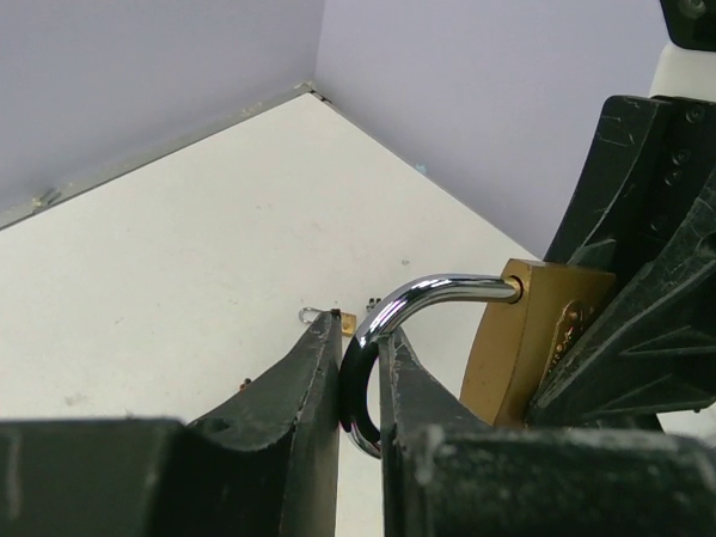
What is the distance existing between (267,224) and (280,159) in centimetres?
13.8

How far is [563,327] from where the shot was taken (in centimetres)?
15.7

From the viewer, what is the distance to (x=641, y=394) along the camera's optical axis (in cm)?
16.6

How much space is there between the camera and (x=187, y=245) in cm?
69.9

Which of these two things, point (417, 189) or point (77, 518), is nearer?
point (77, 518)

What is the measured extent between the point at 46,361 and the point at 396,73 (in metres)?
0.67

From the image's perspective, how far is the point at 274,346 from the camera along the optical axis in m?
0.64

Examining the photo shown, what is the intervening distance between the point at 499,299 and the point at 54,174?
0.75 m

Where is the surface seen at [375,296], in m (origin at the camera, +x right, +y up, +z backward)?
(0.026, -0.038, -0.710)

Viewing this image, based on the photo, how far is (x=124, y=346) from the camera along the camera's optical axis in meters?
0.60

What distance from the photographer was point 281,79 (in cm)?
96.1

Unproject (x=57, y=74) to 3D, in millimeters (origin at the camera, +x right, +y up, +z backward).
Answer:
(-364, 236, -642)

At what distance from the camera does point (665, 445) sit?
32 millimetres

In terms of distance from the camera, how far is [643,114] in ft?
0.56

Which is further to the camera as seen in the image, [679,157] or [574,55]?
[574,55]

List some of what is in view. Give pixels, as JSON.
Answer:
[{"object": "steel shackle", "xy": [421, 300]}]

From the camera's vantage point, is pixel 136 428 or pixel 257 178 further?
pixel 257 178

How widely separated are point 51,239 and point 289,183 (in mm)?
328
